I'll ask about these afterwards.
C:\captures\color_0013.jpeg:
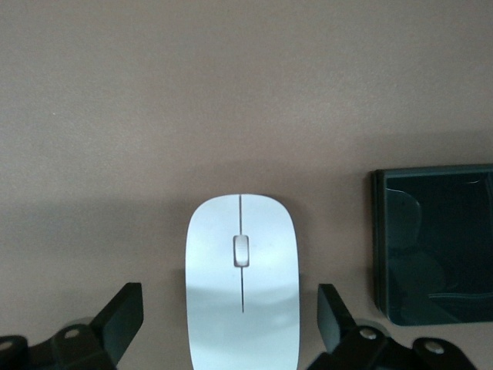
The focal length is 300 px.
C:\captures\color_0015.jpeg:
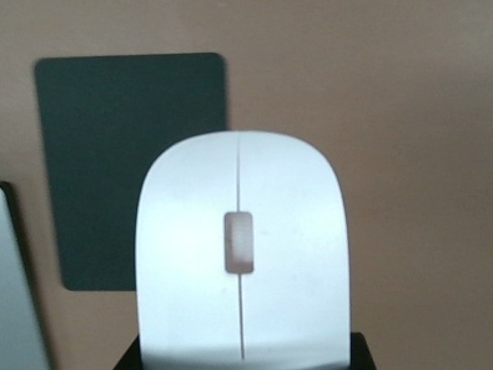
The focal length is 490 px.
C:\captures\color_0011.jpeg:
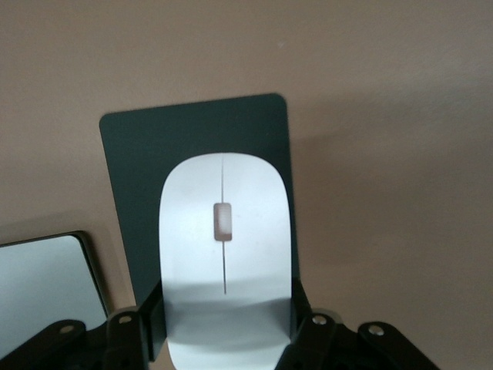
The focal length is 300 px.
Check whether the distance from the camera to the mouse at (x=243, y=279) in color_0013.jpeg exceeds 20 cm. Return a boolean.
false

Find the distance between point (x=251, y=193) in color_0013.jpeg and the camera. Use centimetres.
16.6 cm

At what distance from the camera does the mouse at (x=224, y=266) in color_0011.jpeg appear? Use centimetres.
12.7 cm

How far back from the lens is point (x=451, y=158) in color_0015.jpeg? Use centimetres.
39.6 cm

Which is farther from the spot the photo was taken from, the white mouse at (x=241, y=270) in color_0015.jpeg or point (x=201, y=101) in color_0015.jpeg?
point (x=201, y=101) in color_0015.jpeg

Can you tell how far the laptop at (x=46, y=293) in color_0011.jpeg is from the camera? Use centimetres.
28.6 cm

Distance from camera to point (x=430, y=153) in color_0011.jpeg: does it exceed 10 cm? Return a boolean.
true

